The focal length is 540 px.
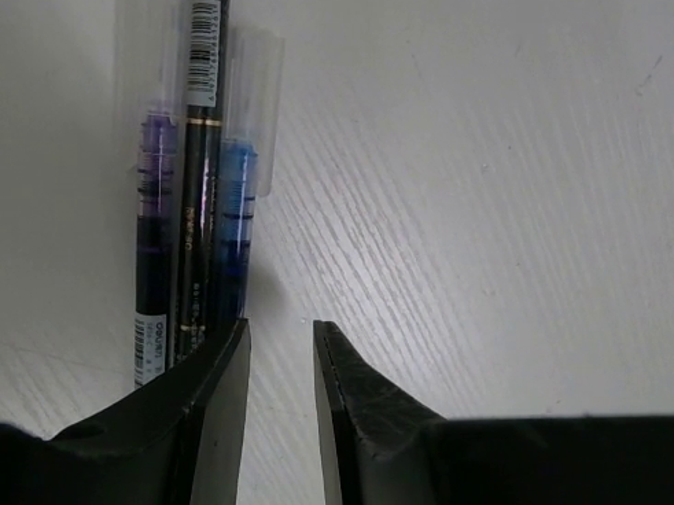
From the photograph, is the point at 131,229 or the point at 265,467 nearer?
the point at 131,229

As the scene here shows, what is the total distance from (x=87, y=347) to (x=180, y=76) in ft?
0.272

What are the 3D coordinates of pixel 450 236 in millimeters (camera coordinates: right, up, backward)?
(38, 5, -185)

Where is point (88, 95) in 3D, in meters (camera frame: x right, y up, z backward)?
(-0.066, 0.042, -0.140)

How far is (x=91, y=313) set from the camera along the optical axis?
151 millimetres

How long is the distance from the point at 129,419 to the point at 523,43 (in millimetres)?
164

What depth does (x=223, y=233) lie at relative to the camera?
6.13 inches

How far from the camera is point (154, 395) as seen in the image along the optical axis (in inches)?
3.47

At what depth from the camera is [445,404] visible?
0.655ft

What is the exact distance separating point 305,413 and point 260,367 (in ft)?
0.081

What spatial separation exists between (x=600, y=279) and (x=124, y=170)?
6.87 inches

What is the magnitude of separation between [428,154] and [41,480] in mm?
155

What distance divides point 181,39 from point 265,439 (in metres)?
0.128

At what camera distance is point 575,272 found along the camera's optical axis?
0.205m

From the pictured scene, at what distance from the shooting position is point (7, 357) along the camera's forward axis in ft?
0.480

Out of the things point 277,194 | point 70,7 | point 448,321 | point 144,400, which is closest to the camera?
point 144,400

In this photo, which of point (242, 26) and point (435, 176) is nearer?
point (242, 26)

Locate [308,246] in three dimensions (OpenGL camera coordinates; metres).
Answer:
(-0.009, 0.002, -0.169)

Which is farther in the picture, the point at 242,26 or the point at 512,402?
the point at 512,402

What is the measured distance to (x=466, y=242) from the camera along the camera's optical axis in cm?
18.7

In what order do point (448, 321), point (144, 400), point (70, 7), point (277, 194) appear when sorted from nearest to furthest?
point (144, 400) < point (70, 7) < point (277, 194) < point (448, 321)

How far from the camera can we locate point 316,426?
0.184m

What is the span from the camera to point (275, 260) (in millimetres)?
166
